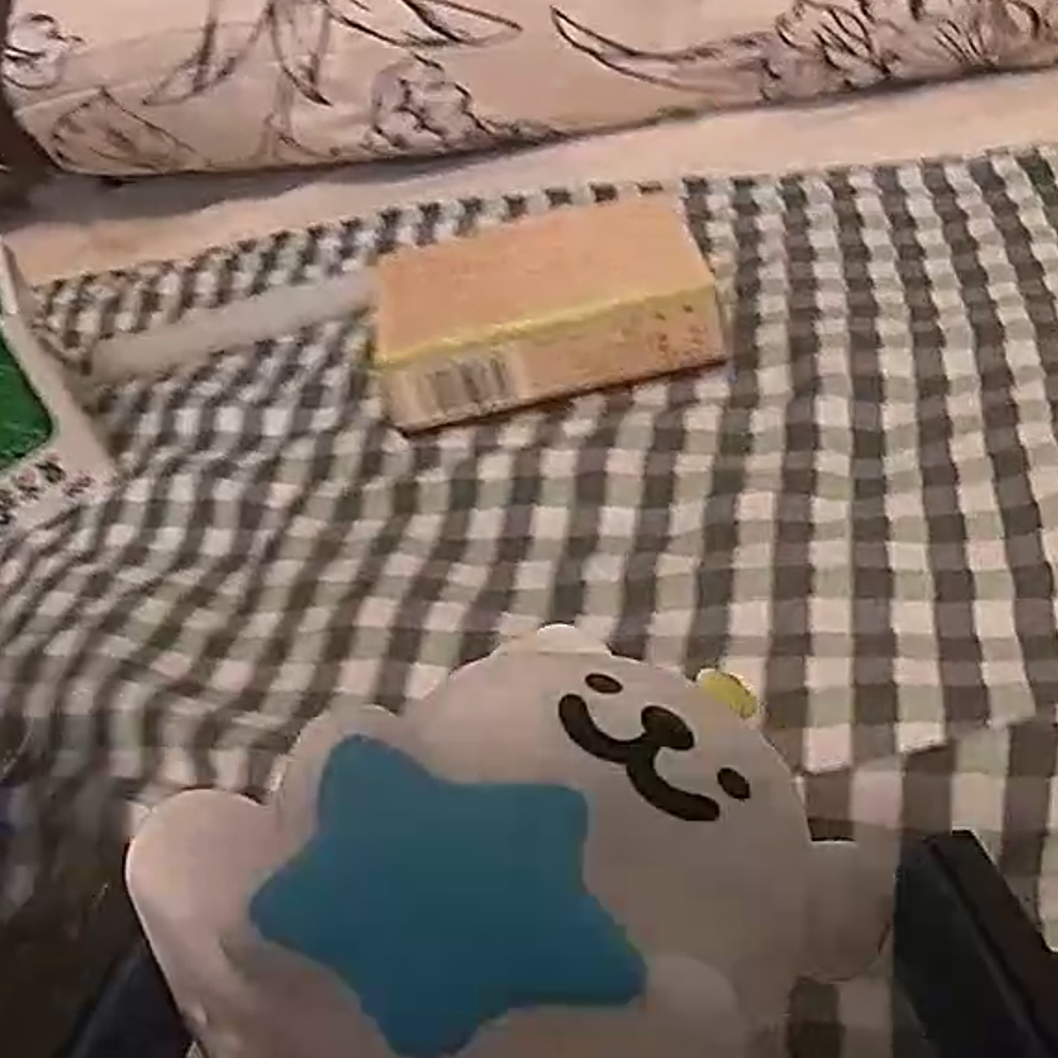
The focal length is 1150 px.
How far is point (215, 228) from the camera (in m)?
0.568
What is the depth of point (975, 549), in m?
0.264
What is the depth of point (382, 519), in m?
0.332
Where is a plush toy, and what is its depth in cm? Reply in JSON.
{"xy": [490, 955], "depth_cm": 7.7}
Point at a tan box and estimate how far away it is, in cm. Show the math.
Location: (562, 301)
Edges: (374, 345), (710, 269)
Span in pixels = √((710 − 374)² + (345 − 269)²) = 344 px
Physical span ≈ 10.4 cm
Depth = focal length × physical span ÷ span in pixels = 1150 × 10.4 ÷ 344 = 34.8 cm
